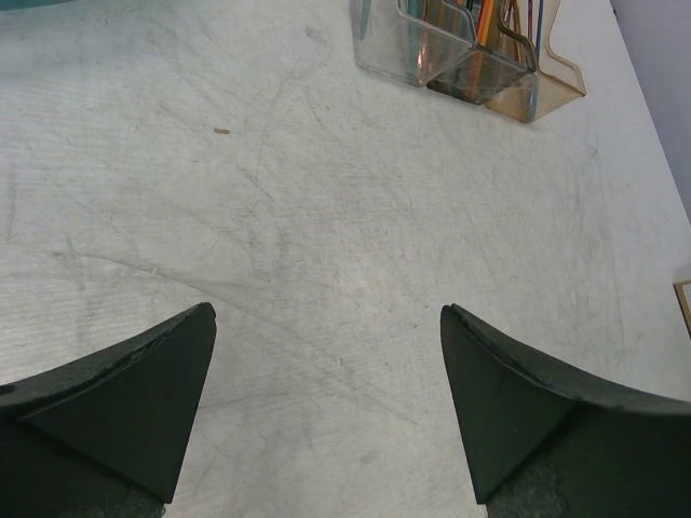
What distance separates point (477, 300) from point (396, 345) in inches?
3.86

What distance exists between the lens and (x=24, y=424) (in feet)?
0.201

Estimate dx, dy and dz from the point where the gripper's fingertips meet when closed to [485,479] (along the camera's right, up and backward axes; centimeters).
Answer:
(4.0, -3.6, 4.6)

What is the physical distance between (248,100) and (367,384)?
213mm

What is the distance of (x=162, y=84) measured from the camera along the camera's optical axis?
0.266m

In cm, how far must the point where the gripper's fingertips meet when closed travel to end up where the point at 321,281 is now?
14.0

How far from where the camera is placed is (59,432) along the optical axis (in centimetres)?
6.9

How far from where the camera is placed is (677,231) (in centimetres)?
61.5

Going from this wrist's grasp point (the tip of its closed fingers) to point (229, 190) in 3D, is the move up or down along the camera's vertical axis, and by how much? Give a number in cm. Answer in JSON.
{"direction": "up", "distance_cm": 6.4}

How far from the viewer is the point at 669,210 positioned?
619mm

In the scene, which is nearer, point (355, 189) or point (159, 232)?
point (159, 232)

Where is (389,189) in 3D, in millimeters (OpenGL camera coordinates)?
(37, 60, -342)

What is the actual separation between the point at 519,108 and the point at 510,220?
0.127 meters

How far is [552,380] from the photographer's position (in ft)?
0.266

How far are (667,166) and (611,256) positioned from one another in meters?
0.287

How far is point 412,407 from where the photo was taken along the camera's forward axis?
0.990 ft

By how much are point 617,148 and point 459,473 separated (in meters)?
0.507

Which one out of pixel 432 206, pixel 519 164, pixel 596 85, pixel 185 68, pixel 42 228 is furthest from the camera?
pixel 596 85

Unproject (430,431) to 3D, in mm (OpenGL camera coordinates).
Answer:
(63, -121, -305)

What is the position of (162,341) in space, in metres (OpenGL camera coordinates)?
(-0.046, -0.020, -0.107)

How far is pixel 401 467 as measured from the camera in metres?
0.285

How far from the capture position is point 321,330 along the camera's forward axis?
0.280 m

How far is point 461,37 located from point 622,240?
0.345m

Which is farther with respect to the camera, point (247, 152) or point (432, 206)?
point (432, 206)

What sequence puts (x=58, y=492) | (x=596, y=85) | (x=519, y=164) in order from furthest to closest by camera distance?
(x=596, y=85), (x=519, y=164), (x=58, y=492)

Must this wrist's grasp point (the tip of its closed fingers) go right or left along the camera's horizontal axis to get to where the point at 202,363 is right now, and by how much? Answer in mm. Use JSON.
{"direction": "left", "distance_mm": 40}

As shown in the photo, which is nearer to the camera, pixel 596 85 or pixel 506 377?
pixel 506 377
